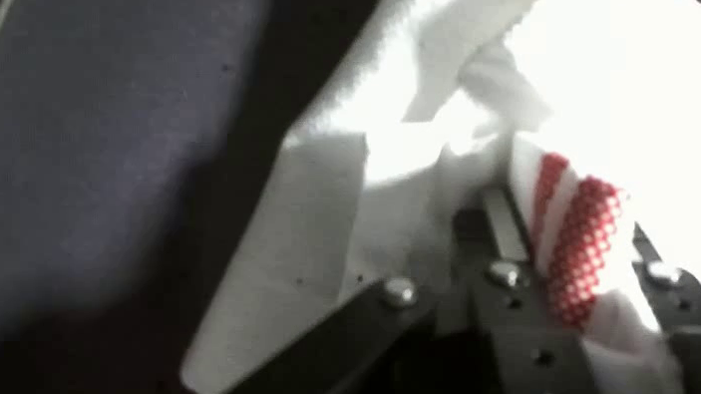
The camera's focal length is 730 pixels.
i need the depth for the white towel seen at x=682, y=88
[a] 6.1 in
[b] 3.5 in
[a]
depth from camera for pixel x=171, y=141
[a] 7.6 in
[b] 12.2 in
[a]
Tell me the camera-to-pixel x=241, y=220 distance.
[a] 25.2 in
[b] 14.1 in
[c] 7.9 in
[c]
